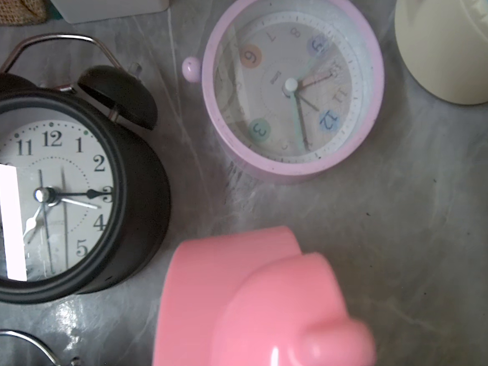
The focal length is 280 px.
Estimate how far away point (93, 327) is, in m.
0.16
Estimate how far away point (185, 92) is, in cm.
16.0
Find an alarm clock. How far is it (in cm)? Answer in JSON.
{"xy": [288, 73], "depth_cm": 13.9}
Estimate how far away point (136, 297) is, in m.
0.16
